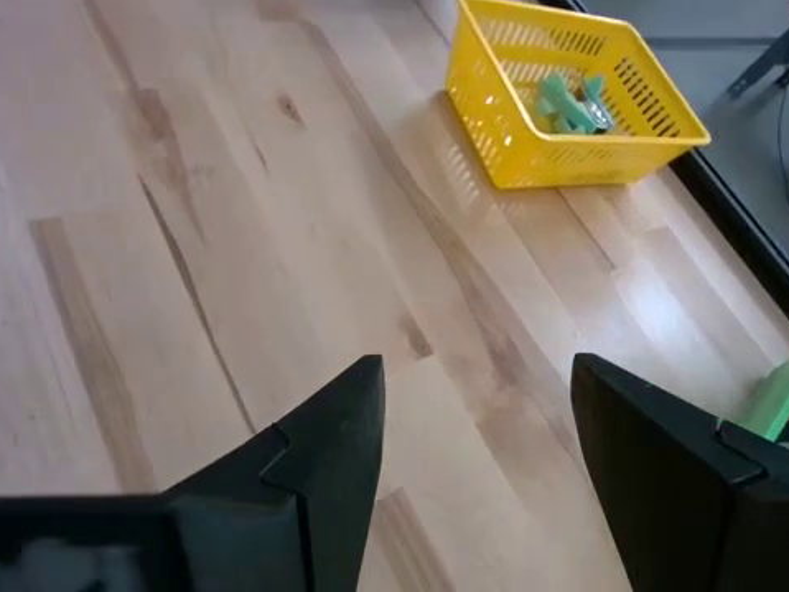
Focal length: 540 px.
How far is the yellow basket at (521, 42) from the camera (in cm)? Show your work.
Physical size ~ 15.5 cm
Edges: (448, 93), (679, 93)
Apparent size = 679 - 448 = 231 px
Depth = focal length * physical size / apparent size = 540 * 15.5 / 231 = 36.2 cm
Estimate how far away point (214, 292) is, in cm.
22.0
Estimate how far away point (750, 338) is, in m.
0.352
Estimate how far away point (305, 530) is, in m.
0.059
